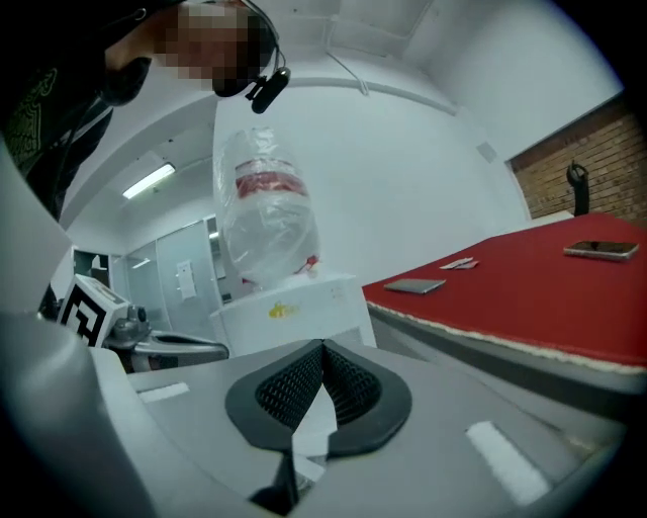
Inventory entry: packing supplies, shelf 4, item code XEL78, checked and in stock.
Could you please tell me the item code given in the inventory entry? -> The item code is XEL78.
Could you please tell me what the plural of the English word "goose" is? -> It is "geese".
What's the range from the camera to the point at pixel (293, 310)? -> 25.1 cm
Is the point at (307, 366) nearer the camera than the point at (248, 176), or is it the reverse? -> The point at (307, 366)
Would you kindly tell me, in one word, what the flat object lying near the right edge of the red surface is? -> Phone
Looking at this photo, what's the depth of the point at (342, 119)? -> 69.6 cm
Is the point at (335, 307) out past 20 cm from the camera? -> Yes
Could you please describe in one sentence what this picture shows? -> A wide-angle view from a gripper shows a white-walled room with a clear plastic-wrapped bundle on a white box, a red-topped table to the right, and a person leaning in at the upper left.
